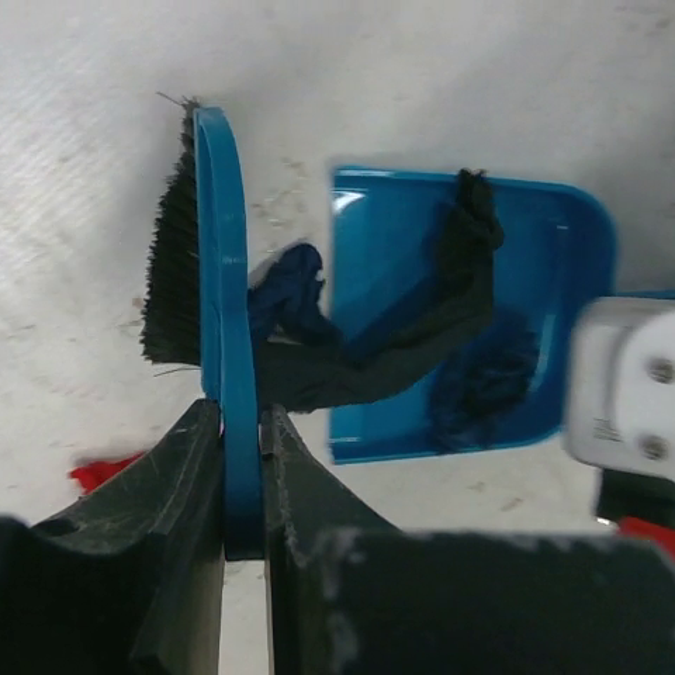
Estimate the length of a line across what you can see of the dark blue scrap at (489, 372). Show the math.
Physical span ≈ 6.8 cm
Edge pixels: (438, 443), (526, 323)
Apparent span = √((526 − 438)² + (443 − 323)²) = 149 px
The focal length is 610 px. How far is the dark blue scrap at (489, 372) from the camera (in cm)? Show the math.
Depth = focal length × physical span / apparent span = 610 × 6.8 / 149 = 27.8 cm
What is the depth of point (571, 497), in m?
0.32
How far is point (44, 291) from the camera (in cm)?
23.4
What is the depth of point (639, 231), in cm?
27.0
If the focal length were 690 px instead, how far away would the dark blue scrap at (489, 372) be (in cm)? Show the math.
Depth = focal length × physical span / apparent span = 690 × 6.8 / 149 = 31.5 cm
